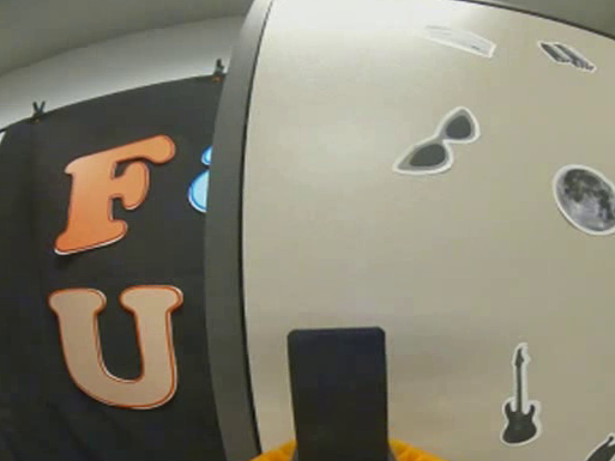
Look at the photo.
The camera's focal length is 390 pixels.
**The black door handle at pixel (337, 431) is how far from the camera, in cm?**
11.1

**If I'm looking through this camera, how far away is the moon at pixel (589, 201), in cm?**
16.1

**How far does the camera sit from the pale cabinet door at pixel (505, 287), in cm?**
15.0

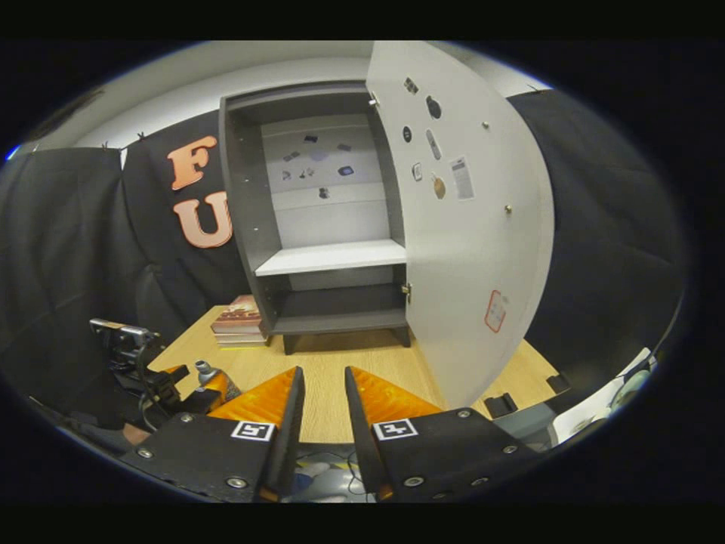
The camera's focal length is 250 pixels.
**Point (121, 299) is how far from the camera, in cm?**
71.6

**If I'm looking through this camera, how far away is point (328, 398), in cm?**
50.7

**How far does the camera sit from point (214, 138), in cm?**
74.0

